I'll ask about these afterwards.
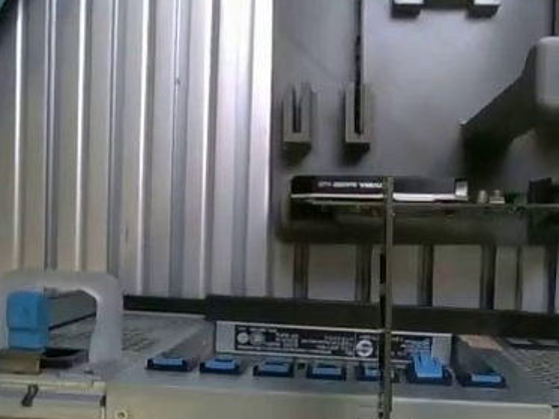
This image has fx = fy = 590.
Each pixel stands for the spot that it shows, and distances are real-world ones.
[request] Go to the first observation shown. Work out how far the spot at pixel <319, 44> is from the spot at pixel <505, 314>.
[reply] ~0.201 meters.
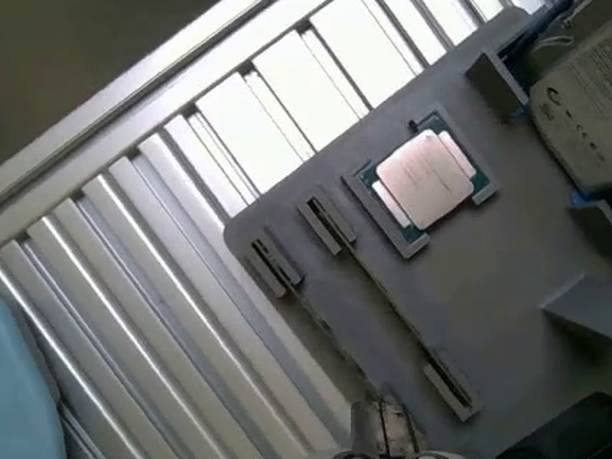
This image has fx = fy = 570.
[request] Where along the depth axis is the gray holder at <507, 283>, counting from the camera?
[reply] ~0.308 meters.
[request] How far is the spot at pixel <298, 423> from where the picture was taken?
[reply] ~0.322 meters.
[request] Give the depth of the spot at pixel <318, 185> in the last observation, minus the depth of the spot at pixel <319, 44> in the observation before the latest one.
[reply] -0.077 meters.
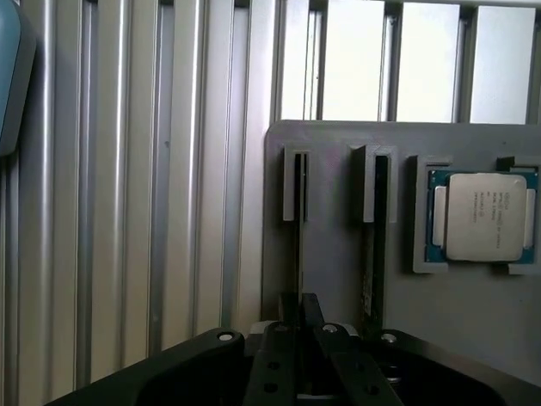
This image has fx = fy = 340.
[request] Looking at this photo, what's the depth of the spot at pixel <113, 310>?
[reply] ~0.183 meters.
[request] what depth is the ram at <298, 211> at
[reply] ~0.153 meters.
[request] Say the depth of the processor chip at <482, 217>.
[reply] ~0.159 meters.
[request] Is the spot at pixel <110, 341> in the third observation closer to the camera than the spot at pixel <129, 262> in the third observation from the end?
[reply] Yes.
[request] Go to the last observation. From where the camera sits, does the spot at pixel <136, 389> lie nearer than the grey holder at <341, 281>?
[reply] Yes.
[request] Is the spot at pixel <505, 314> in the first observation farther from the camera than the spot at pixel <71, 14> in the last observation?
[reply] Yes.
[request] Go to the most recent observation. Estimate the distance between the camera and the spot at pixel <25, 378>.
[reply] ~0.183 meters.
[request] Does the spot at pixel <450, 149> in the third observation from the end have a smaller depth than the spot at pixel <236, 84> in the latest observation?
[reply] No.
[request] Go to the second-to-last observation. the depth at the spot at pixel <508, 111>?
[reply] ~0.294 meters.
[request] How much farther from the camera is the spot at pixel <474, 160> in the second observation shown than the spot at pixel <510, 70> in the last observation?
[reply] 0.119 meters.
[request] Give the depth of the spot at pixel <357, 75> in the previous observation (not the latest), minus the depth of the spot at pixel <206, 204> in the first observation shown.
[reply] -0.056 meters.
